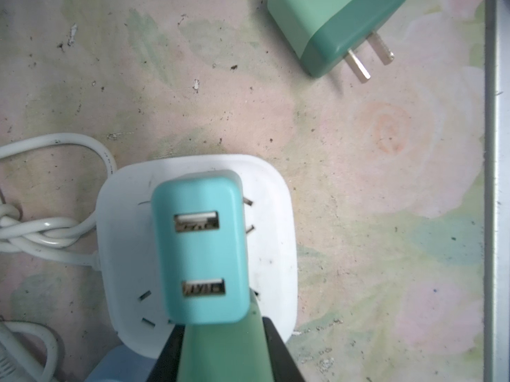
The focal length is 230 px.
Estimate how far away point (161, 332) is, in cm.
11.8
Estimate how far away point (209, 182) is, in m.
0.064
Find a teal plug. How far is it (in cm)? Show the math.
Position in the image: (195, 203)
Opposite edges: (194, 176), (207, 323)
Size in pixels = sqrt((207 - 194)^2 + (323 - 176)^2) = 148 px
Real size ≈ 4.0 cm
Distance = focal length * real size / size in pixels = 230 * 4.0 / 148 = 6.2 cm
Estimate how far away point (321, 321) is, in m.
0.141
